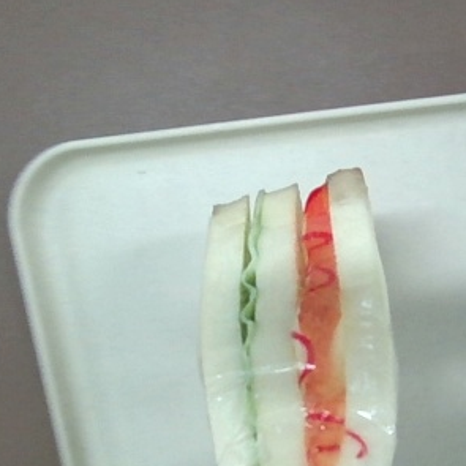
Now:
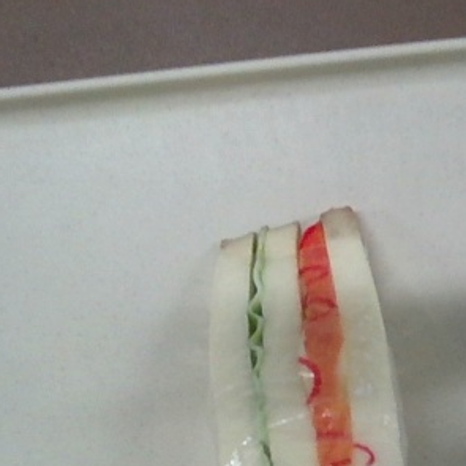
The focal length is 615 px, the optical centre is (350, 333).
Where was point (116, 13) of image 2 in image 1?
[282, 63]
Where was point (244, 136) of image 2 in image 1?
[379, 159]
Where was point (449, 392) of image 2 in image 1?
out of view
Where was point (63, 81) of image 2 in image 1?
[240, 116]
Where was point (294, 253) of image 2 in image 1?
moved
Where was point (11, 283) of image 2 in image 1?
[194, 274]
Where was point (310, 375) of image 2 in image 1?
moved
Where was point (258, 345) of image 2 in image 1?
moved
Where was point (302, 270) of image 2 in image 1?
moved
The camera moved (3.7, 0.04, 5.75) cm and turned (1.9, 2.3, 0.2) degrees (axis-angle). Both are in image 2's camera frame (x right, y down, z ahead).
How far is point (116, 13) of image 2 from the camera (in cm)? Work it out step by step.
Same point in image 1: (282, 63)
Lens distortion: small
Corrected for the turn = (282, 63) rotated by (-1.9, -2.3, -0.2) degrees = (257, 86)
Shift in x = 257 − 116 = 141 px
Pixels from centre = 257 − 350 = -93 px
Depth = (focal length × move right − pixels from centre × move ahead) ÷ shift = (615 × 3.7 − (-93) × 5.75) ÷ 141 = (2275.5 − (-534.75)) ÷ 141 = 2810.25 ÷ 141 = 19.9 cm
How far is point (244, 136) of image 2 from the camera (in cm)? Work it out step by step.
Same point in image 1: (379, 159)
Lens distortion: small
Corrected for the turn = (379, 159) rotated by (-1.9, -2.3, -0.2) degrees = (354, 181)
Shift in x = 354 − 244 = 110 px
Pixels from centre = 354 − 350 = 4 px
Depth = (focal length × move right − pixels from centre × move ahead) ÷ shift = (615 × 3.7 − 4 × 5.75) ÷ 110 = (2275.5 − 23) ÷ 110 = 2252.5 ÷ 110 = 20.5 cm
